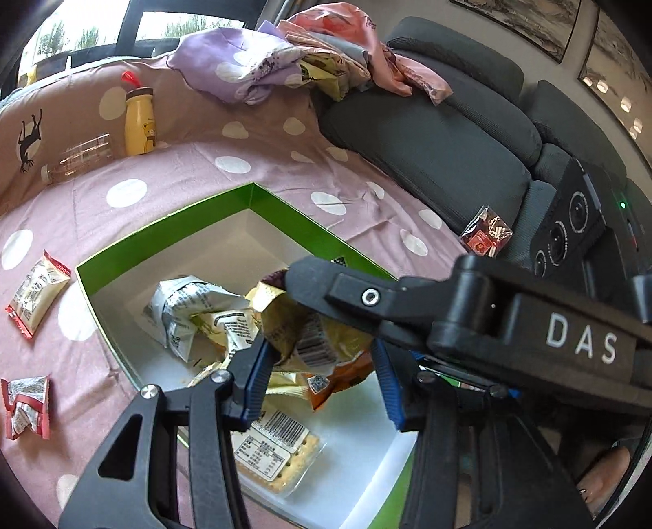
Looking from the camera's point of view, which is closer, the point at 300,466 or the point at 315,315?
the point at 315,315

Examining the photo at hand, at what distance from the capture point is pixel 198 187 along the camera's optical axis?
0.318 m

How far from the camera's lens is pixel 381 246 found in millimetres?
394

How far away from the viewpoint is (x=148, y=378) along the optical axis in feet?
0.470

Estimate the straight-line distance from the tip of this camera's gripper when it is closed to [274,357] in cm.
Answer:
3.7

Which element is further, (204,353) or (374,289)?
(204,353)

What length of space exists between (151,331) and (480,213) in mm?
663

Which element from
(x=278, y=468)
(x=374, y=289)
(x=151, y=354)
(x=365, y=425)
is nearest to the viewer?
(x=374, y=289)

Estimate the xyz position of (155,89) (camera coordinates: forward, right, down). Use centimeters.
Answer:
(30.9, -33.9, -35.1)

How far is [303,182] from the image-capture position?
1.468 feet

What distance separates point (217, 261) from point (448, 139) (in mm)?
673

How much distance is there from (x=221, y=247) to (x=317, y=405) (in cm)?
19.1

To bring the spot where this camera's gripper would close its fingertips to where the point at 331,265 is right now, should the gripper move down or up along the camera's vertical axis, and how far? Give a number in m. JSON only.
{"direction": "up", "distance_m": 0.035}

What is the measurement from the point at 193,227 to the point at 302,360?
0.173 metres

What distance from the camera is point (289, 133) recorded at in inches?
24.15

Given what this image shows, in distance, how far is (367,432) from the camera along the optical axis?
0.586ft

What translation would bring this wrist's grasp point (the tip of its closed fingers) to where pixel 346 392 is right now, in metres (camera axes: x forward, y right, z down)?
(0.069, 0.017, 0.076)

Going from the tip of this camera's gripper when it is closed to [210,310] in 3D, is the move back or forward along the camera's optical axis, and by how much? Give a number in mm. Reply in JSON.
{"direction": "forward", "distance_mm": 40}

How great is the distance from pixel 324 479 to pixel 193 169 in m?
0.438

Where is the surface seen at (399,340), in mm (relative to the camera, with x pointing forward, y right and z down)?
(61, 19, 19)

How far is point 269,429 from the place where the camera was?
142 millimetres

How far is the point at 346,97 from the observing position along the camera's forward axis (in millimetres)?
665

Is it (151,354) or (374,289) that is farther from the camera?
(151,354)

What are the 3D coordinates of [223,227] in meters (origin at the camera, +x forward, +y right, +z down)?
(0.250, -0.111, -0.042)

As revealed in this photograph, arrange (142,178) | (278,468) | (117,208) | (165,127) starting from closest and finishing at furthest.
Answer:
(278,468)
(117,208)
(142,178)
(165,127)

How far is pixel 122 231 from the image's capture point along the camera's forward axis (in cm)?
22.0

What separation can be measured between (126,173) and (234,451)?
1.328 feet
